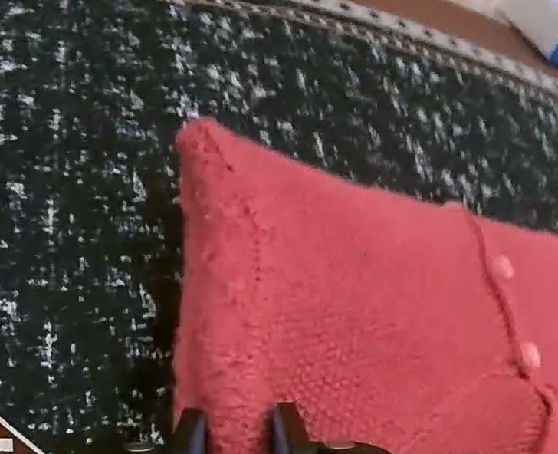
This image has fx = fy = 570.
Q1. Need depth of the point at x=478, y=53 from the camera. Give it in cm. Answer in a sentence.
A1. From where the picture was taken, the point at x=478, y=53 is about 42.0 cm away.

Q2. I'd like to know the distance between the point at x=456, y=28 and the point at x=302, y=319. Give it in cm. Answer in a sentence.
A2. Going straight from the point at x=456, y=28 to the point at x=302, y=319 covers 36.8 cm.

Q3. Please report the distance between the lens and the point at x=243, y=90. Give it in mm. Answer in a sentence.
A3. Seen from the camera, the point at x=243, y=90 lies at a depth of 287 mm.

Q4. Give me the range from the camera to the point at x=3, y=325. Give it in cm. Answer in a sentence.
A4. From the lens, the point at x=3, y=325 is about 17.3 cm away.

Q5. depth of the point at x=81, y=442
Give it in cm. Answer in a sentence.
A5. The estimated depth of the point at x=81, y=442 from the camera is 16.0 cm.

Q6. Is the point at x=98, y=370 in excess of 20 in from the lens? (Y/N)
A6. N

